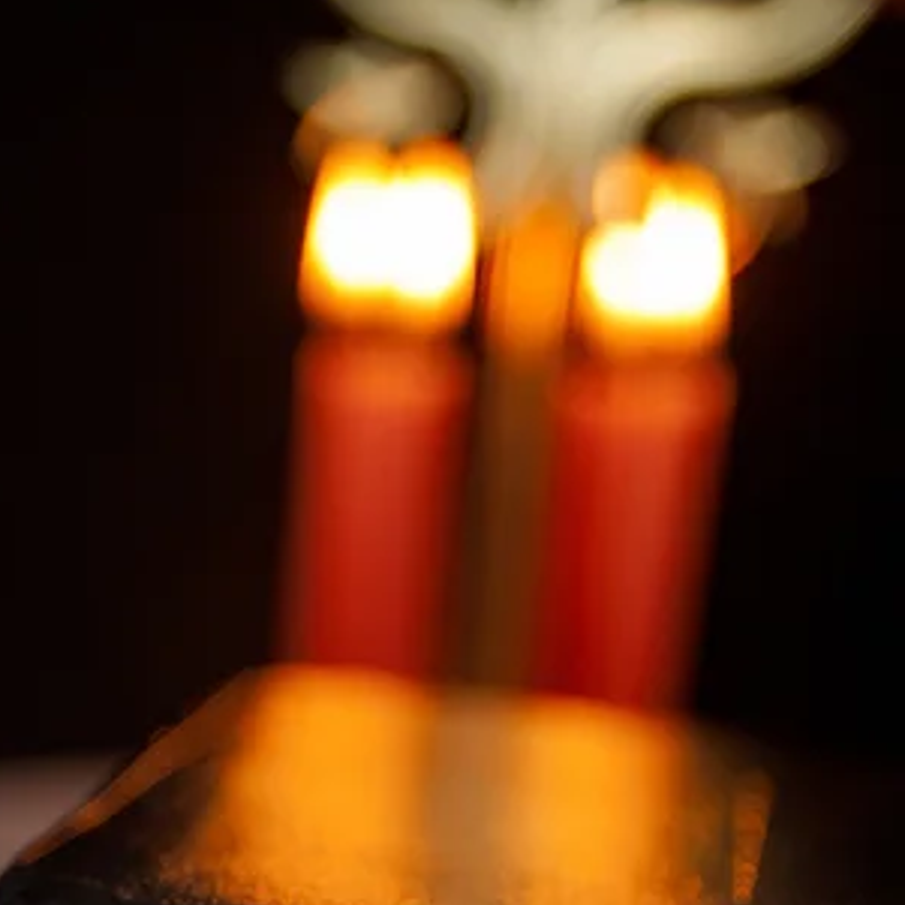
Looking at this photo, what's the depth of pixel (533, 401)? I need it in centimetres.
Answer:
59.1 centimetres
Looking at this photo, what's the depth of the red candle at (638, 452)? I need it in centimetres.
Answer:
59.6 centimetres
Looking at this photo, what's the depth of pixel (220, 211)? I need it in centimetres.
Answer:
72.1 centimetres
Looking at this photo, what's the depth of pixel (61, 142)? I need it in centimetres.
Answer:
70.9 centimetres
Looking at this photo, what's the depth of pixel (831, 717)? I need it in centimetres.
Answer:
76.8 centimetres
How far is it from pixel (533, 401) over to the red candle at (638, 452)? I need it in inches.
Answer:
0.7 inches
